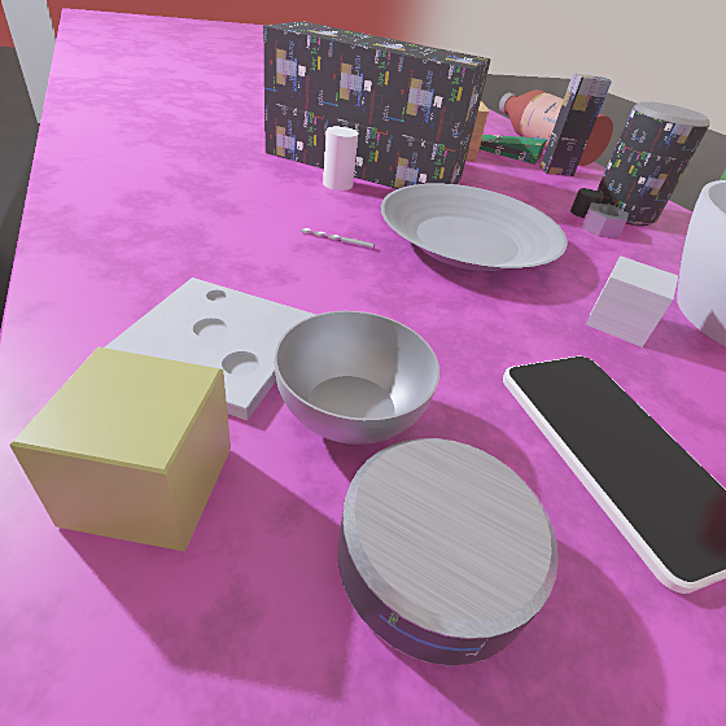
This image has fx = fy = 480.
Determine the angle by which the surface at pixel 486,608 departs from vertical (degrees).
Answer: 90
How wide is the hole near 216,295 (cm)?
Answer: 1.3
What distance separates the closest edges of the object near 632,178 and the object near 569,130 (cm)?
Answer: 7.7
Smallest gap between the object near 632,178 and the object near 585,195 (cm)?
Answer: 0.8
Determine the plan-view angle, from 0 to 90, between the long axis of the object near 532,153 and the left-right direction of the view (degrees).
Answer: 28
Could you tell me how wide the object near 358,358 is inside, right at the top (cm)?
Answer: 8.1
